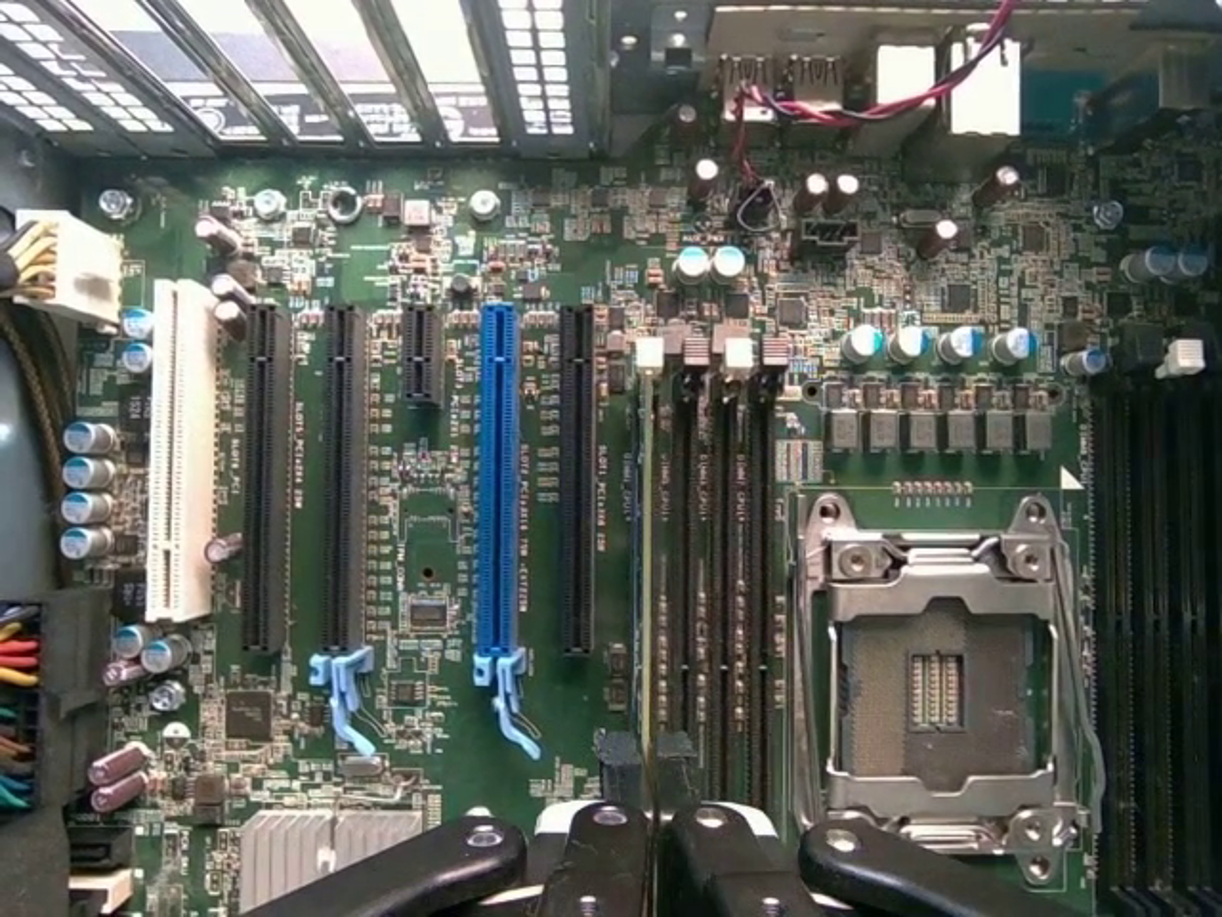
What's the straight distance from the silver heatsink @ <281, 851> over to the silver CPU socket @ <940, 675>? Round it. about 18 centimetres
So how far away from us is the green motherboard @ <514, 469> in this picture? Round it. about 20 centimetres
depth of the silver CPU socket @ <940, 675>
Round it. about 20 centimetres
